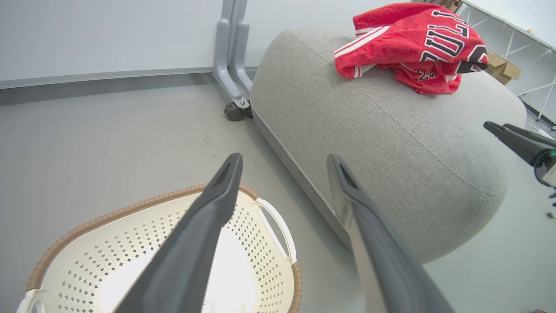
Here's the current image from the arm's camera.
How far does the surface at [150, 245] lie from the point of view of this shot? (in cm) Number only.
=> 36.4
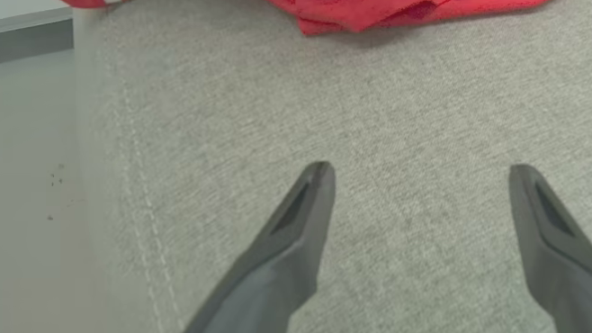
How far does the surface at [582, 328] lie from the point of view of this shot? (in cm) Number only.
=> 6.2
